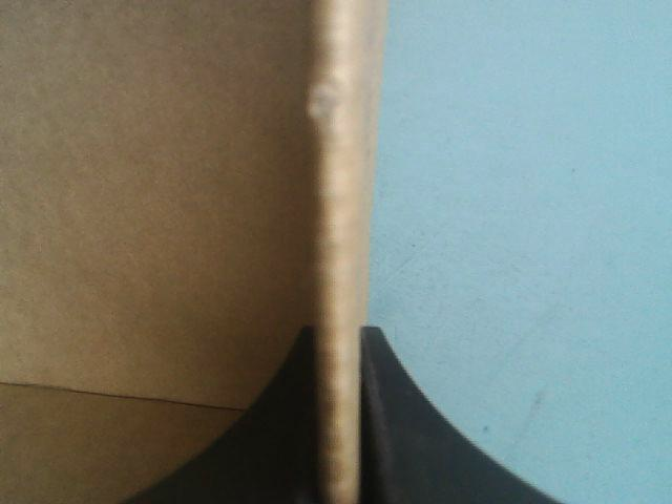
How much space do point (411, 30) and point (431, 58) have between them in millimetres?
22

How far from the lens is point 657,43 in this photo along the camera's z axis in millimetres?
360

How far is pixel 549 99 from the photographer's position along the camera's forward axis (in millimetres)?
346

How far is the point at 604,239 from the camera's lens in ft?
1.116

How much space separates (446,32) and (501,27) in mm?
38

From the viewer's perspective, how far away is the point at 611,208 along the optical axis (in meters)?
0.343

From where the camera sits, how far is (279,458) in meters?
0.069

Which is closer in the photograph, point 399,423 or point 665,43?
point 399,423

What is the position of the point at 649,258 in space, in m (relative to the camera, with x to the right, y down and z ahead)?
(0.206, 0.020, 0.343)

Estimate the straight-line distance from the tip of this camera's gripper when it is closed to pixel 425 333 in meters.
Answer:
0.209

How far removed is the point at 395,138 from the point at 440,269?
8.8 cm

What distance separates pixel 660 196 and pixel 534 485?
203 mm

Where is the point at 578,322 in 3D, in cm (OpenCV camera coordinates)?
(15.4, 6.1, 33.2)

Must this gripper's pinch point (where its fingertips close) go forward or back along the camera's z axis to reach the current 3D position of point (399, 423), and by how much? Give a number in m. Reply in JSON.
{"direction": "back", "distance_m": 0.043}

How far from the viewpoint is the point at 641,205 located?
13.61 inches

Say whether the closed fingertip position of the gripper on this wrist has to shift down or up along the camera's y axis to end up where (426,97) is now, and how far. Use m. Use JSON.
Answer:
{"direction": "up", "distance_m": 0.117}

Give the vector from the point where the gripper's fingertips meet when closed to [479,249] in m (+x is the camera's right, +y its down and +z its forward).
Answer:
(0.090, -0.018, 0.208)

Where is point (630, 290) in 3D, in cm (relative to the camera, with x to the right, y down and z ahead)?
(19.1, 4.1, 33.9)

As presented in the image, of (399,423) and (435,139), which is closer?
(399,423)

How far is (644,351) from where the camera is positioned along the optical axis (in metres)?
0.336

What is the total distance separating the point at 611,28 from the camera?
356 millimetres

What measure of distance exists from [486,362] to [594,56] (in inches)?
8.55

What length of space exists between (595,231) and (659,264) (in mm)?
48

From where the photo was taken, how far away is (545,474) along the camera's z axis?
0.320 m
